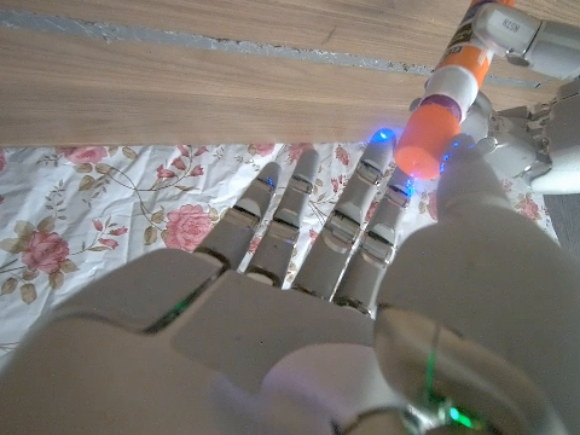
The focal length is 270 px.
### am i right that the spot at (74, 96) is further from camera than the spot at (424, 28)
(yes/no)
yes

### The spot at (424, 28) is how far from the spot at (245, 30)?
199 millimeters

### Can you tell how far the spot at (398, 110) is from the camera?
496 millimeters

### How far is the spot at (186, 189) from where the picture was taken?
512 millimeters

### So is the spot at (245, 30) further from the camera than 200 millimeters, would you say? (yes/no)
yes

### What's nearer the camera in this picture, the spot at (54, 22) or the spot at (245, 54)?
the spot at (54, 22)

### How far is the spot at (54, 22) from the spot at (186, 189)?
278 millimeters

